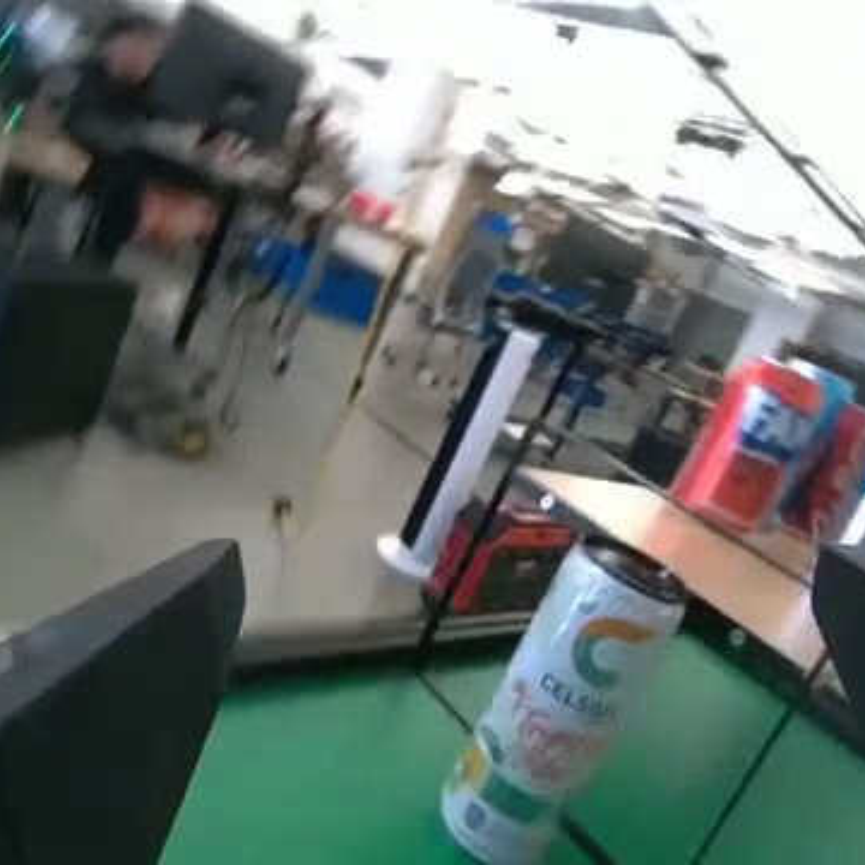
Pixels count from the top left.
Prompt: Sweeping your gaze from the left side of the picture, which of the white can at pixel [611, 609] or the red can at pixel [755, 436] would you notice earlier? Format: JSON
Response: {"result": "the white can"}

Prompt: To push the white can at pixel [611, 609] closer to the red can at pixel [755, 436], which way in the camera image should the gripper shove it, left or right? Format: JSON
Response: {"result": "right"}

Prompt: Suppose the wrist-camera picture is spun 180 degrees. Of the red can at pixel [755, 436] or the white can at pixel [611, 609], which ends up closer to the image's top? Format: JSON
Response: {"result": "the white can"}

